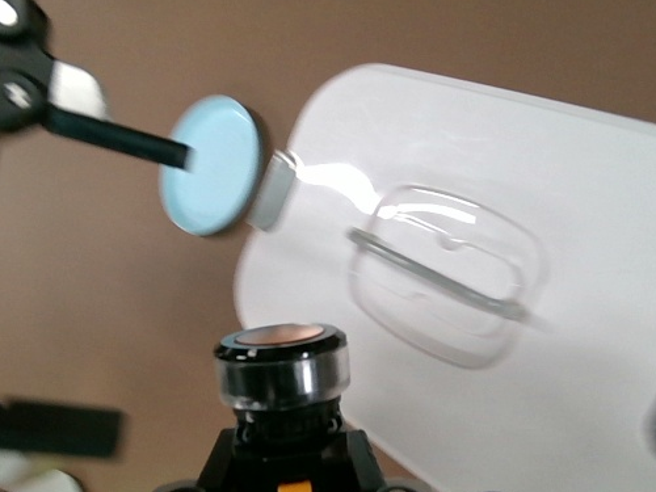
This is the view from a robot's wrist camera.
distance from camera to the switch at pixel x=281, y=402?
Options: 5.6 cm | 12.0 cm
12.0 cm
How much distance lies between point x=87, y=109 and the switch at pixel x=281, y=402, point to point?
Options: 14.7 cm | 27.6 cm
14.7 cm
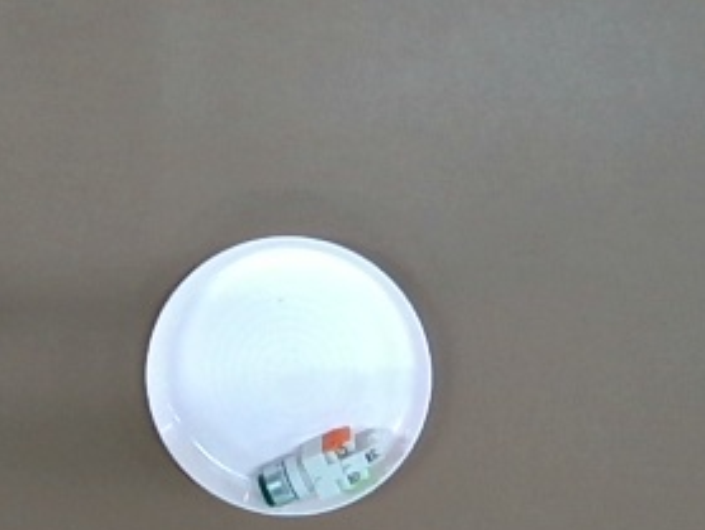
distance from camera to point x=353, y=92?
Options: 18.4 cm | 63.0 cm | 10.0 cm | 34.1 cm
63.0 cm
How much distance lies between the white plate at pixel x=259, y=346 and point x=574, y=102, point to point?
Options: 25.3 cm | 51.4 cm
25.3 cm
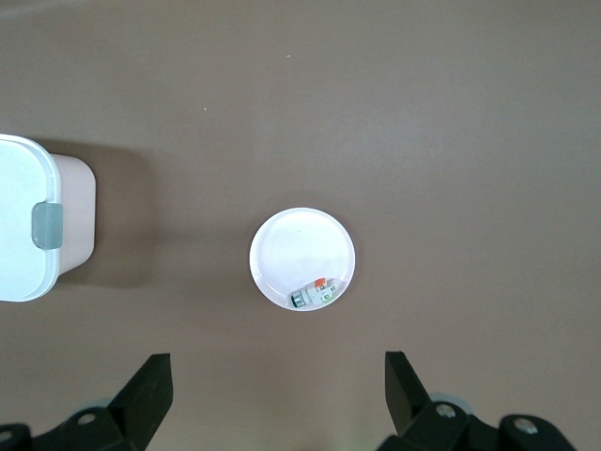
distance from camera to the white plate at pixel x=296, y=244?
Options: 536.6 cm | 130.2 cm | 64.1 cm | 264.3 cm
64.1 cm
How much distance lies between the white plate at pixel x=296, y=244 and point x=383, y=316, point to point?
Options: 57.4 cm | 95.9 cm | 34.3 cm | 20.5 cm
20.5 cm
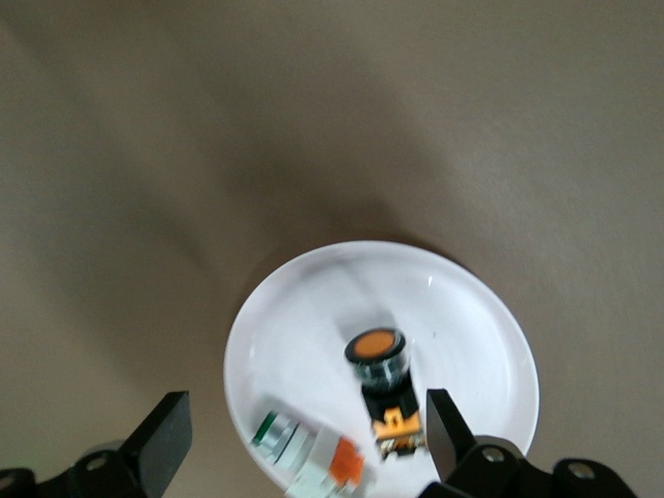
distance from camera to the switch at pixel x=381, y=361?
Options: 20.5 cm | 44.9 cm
20.5 cm
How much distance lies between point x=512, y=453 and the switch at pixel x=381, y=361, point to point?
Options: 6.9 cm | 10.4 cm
10.4 cm
